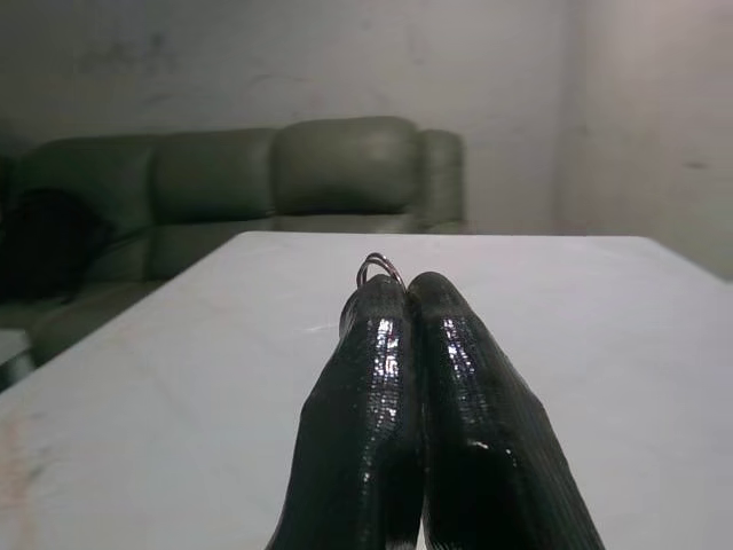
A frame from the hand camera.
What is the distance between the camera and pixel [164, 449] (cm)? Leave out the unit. 33.5
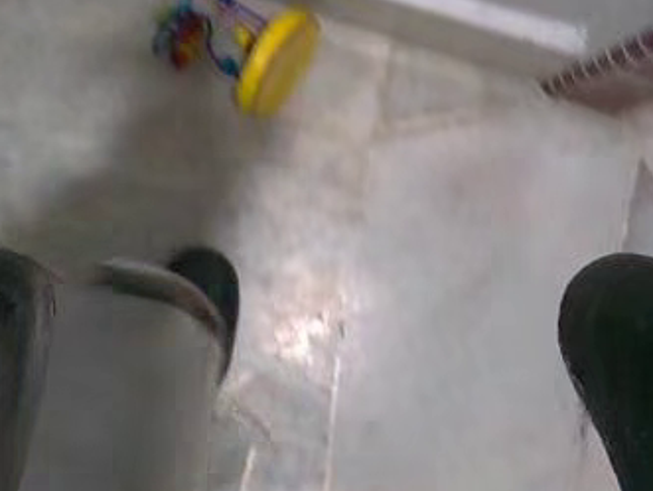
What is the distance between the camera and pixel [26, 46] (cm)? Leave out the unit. 61.4
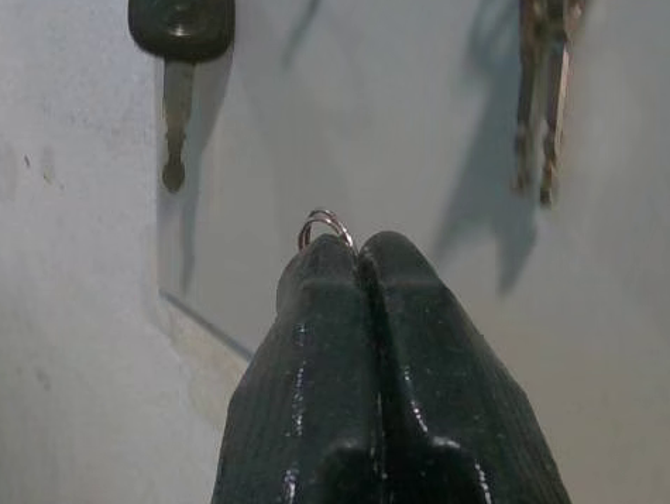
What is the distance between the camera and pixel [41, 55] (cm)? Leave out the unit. 33.1
